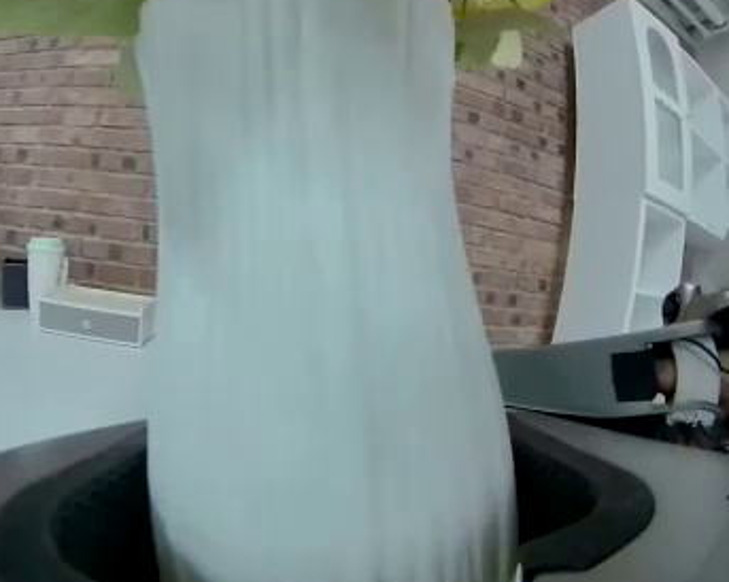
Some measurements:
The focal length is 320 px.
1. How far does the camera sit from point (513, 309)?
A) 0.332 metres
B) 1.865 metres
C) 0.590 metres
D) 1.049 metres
D) 1.049 metres
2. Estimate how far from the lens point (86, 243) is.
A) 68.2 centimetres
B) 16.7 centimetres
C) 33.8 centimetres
A) 68.2 centimetres
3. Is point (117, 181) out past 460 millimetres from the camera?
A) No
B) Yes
B) Yes
